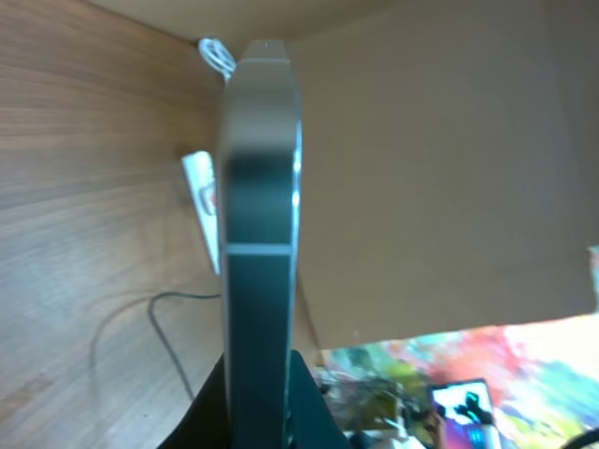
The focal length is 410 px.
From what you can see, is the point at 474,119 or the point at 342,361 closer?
the point at 474,119

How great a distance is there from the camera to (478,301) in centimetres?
98.9

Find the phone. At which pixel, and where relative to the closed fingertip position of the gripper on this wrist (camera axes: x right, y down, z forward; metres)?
[466, 402], offset (0.919, 0.945, 2.199)

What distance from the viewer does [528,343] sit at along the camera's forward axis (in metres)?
2.422

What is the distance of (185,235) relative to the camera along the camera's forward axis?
0.592 metres

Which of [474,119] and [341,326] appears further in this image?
[341,326]

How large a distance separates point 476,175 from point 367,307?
15.73 inches

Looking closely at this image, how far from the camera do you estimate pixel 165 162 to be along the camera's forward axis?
58.3 centimetres

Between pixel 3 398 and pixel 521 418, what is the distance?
2.870m

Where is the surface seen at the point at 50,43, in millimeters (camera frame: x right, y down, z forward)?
(-273, -199, 418)

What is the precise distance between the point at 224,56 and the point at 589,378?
269.7 cm

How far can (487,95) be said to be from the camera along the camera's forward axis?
34.93 inches

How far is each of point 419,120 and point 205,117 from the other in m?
0.473

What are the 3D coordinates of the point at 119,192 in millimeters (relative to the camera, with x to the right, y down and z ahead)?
(-219, -39, 473)

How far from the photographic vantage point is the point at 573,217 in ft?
3.006

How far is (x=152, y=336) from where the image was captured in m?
0.474

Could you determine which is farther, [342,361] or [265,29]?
[342,361]

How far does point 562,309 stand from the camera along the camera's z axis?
0.967 metres
